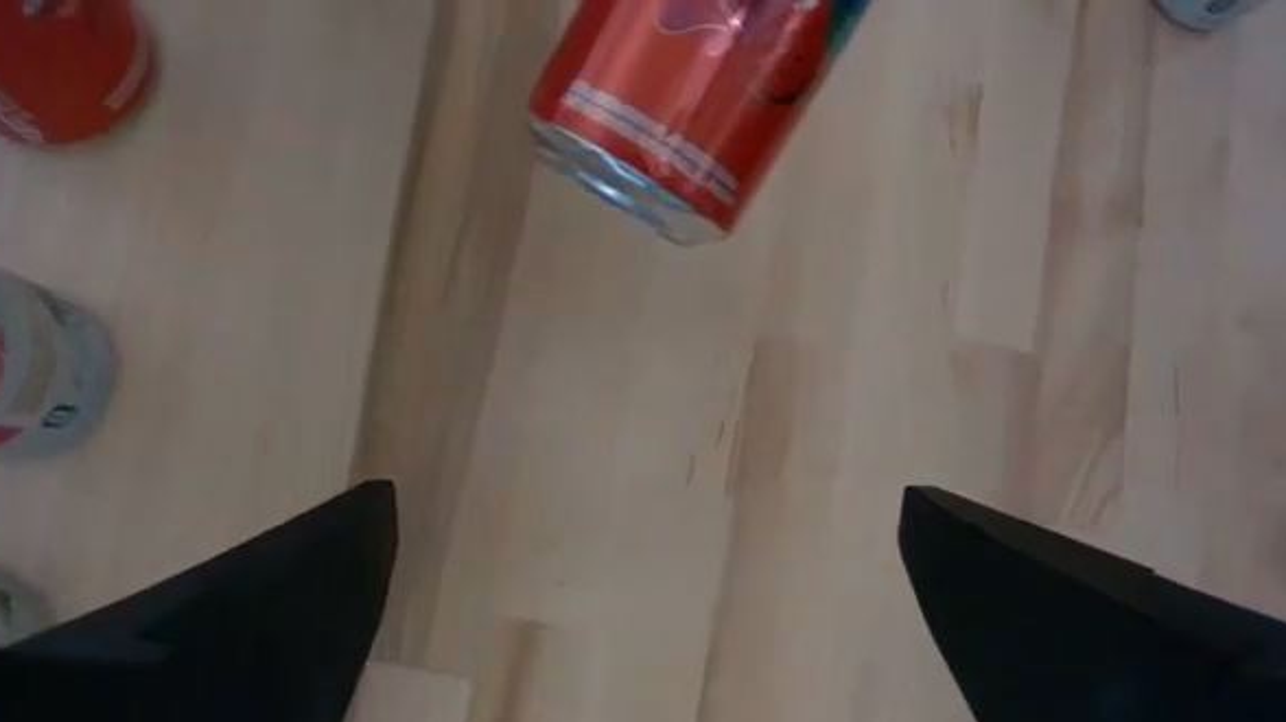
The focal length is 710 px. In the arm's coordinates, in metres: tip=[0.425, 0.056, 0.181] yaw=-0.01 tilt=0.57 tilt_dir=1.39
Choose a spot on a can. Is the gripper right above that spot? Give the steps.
Can: at (9, 364)
Spot straight below the gripper: (580, 541)
Offset right in the image ≈ -0.158 m
Offset up in the image ≈ 0.043 m
Image right, in the arm's axes = (cos(yaw), sin(yaw)) = (cos(-0.01), sin(-0.01)) = (1.000, -0.010)
Image up, in the arm's axes = (-sin(yaw), cos(yaw)) = (0.010, 1.000)
Move = offset right · image right + offset up · image up = -0.158 · (1.000, -0.010) + 0.043 · (0.010, 1.000) = (-0.158, 0.045) m
Goal = tip + move = (0.425, 0.056) + (-0.158, 0.045) = (0.267, 0.101) m
Distance to move = √((-0.158)² + 0.045²) = 0.164 m
Lined up (within 0.02 m)? 0.164 ≥ 0.02, so no
